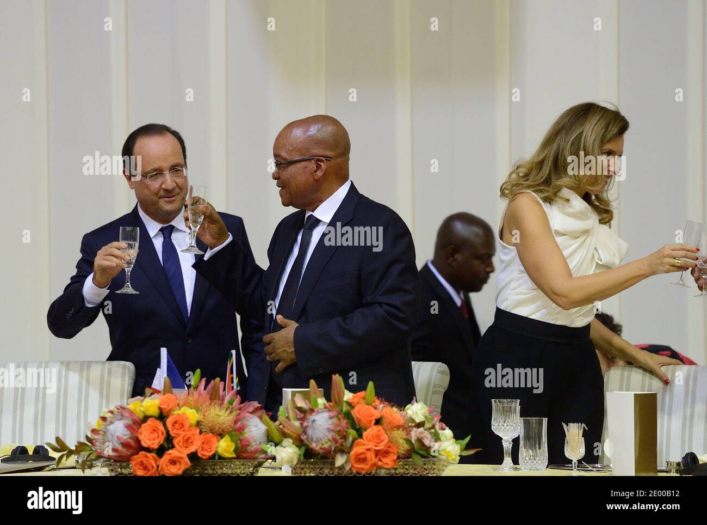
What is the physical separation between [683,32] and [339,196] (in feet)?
9.94

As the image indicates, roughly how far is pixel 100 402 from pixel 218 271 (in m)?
0.70

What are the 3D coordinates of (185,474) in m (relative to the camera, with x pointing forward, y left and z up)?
(1.78, 0.34, -0.43)

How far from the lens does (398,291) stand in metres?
2.73

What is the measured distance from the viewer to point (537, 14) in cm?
509

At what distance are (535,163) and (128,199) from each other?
2875mm

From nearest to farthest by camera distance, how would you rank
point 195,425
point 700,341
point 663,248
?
1. point 195,425
2. point 663,248
3. point 700,341

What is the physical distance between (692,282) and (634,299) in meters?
0.33

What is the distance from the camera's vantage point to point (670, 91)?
5.00 meters

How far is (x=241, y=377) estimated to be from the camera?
348 centimetres

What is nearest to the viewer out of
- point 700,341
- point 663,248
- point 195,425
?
point 195,425

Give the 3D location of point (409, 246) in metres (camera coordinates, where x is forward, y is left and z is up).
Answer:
(2.81, -0.18, 0.05)

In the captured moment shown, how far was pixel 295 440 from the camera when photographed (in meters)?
1.79

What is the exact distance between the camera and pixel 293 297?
2.83m

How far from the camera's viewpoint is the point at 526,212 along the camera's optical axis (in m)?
2.78

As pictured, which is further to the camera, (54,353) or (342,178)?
(54,353)

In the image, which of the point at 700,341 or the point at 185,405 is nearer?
the point at 185,405

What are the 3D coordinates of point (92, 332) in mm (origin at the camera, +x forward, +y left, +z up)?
(5070, 1525, -408)

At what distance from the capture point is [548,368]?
278 centimetres

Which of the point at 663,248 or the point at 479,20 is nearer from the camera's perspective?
the point at 663,248

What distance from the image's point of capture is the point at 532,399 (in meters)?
2.79

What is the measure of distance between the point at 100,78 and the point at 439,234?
2170 millimetres

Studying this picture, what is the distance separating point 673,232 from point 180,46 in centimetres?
303
